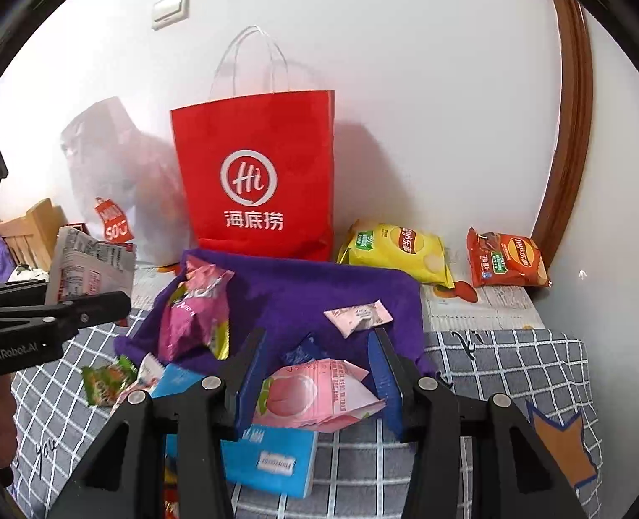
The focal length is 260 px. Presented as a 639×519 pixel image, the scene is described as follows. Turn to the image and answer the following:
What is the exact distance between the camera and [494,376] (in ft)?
0.794

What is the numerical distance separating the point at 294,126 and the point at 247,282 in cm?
23.4

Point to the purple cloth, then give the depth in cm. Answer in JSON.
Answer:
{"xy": [293, 293], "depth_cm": 36.6}

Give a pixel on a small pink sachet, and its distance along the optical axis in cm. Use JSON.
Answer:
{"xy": [358, 316], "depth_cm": 30.4}

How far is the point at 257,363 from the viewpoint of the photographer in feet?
0.299

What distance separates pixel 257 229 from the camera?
1.249 feet

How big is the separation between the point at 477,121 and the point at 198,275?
20.35 inches

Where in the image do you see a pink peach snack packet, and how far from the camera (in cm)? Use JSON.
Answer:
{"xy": [310, 396], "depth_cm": 8.9}

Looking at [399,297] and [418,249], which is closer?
[399,297]

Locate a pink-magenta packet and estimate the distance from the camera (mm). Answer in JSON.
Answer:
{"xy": [192, 310], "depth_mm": 255}

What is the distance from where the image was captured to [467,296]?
369 mm

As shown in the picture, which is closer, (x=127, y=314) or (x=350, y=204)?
(x=127, y=314)

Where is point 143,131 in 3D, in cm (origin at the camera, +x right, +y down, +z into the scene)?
(-37.4, -27.8, 40.8)

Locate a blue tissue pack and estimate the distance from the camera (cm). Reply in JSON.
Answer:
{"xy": [268, 461], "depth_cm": 14.3}

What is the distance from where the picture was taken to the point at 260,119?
0.929ft

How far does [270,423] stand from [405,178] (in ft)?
1.441

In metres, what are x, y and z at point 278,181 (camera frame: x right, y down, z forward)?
(-0.055, -0.105, 0.333)

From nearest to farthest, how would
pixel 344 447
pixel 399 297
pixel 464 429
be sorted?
pixel 464 429, pixel 344 447, pixel 399 297

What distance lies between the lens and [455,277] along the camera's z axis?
0.409 meters

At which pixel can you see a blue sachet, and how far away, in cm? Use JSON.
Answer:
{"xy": [304, 352], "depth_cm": 26.7}

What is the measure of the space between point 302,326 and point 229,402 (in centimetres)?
25.3

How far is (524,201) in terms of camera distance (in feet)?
1.339

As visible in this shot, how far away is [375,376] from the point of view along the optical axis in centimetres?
9.5
